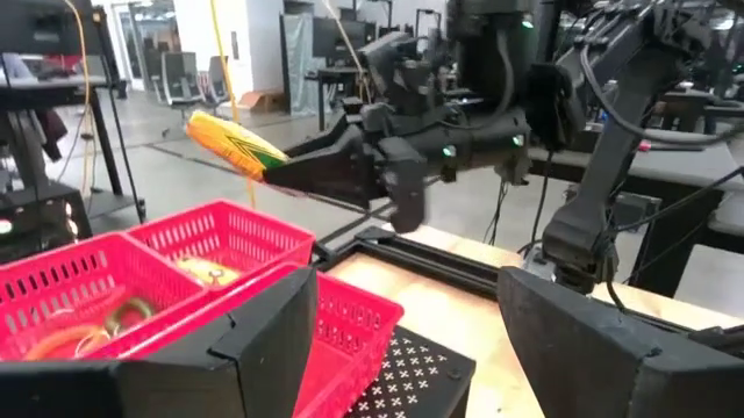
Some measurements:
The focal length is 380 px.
Prompt: Along the approach vector, what's the offset from the TCP to the red basket at 68,285? (Unit: millimetres)
Response: around 179 mm

Prompt: Does aligning the hand with the red basket at 68,285 involve moving right? Return a boolean.
Response: false

Prompt: How big a vertical shift, in the end effector's frame, aims the gripper at the red basket at 68,285? (Unit: millimetres)
Response: down by 111 mm

